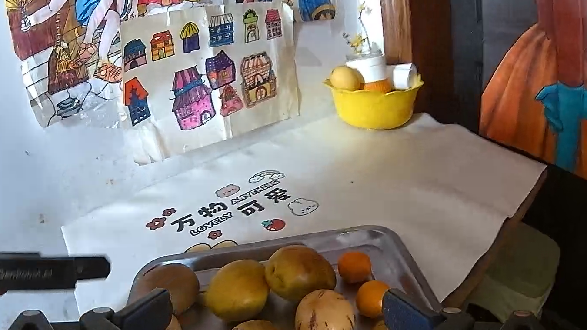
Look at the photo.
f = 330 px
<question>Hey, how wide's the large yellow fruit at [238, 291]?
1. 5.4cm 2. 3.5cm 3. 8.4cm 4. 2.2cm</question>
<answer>1.</answer>
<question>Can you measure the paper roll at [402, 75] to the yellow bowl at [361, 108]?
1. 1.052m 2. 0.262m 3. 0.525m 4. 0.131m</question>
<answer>4.</answer>
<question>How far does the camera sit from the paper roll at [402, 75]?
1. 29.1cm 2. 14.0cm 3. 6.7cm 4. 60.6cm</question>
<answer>4.</answer>
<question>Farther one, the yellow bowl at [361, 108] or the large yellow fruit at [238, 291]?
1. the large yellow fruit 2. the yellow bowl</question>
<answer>2.</answer>
